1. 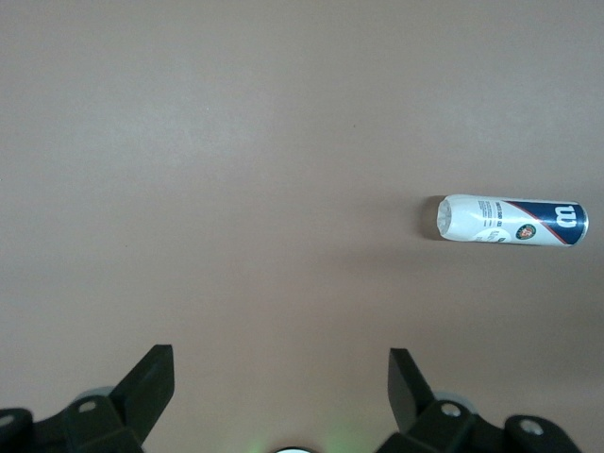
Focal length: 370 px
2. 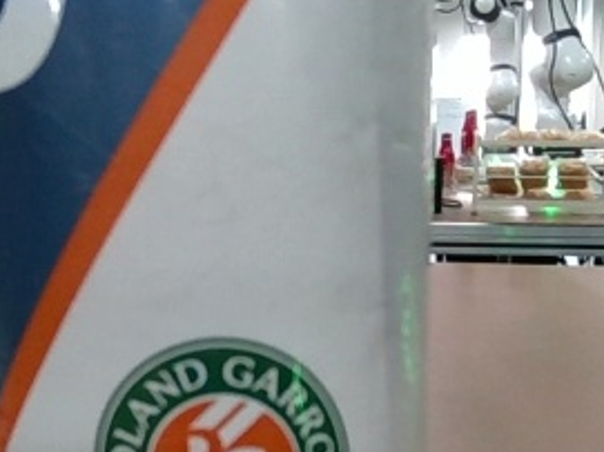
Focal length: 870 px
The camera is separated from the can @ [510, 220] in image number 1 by 561 millimeters.
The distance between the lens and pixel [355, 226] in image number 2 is 105 millimeters.
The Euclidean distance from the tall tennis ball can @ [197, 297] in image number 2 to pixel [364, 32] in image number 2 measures 36 millimeters.
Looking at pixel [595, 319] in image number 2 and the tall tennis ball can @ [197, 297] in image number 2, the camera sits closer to the tall tennis ball can @ [197, 297] in image number 2.
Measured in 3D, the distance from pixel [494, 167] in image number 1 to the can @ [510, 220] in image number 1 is 107 millimeters.
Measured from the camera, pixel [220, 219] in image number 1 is 622 millimeters away.
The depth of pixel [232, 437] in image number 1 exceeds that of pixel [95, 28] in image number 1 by 138 millimeters.
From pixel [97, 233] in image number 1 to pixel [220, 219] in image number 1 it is 212 millimeters.
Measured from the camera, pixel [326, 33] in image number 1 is 572 millimeters away.
